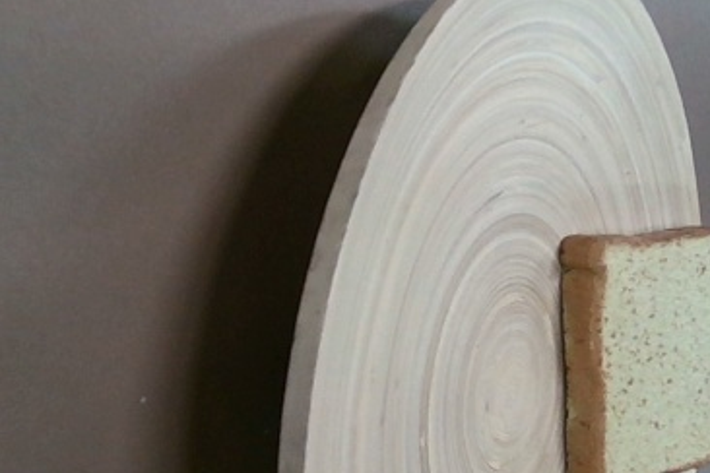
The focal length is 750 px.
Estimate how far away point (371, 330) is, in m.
0.179
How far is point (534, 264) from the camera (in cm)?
28.1
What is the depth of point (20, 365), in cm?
13.5
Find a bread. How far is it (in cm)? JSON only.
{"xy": [664, 309], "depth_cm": 31.5}
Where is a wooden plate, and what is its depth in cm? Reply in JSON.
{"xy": [522, 125], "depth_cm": 25.0}
